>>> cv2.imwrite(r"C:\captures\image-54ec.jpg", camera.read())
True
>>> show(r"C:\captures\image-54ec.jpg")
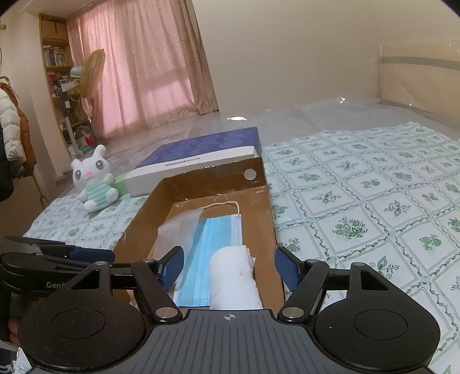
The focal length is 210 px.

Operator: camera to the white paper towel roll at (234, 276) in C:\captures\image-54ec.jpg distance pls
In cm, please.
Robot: approx. 23 cm
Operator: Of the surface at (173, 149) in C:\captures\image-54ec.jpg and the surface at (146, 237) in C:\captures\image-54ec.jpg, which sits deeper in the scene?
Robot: the surface at (173, 149) in C:\captures\image-54ec.jpg
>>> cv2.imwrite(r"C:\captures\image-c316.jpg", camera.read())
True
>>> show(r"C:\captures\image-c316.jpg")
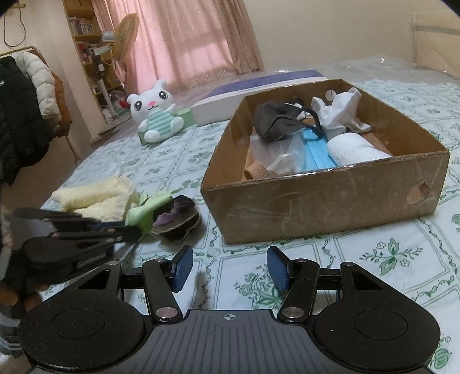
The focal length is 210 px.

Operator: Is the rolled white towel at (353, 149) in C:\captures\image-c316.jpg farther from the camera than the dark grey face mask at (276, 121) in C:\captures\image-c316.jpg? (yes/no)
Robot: no
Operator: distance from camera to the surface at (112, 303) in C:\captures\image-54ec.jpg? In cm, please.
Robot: approx. 6 cm
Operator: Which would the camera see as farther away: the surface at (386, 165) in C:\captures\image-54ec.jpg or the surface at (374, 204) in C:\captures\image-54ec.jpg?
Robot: the surface at (386, 165) in C:\captures\image-54ec.jpg
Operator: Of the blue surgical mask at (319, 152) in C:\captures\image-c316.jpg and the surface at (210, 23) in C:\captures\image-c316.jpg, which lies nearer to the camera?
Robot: the blue surgical mask at (319, 152) in C:\captures\image-c316.jpg
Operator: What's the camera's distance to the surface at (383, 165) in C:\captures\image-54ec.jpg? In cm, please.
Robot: approx. 39 cm
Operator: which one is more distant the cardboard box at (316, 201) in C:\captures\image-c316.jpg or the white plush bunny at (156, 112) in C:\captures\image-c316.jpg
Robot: the white plush bunny
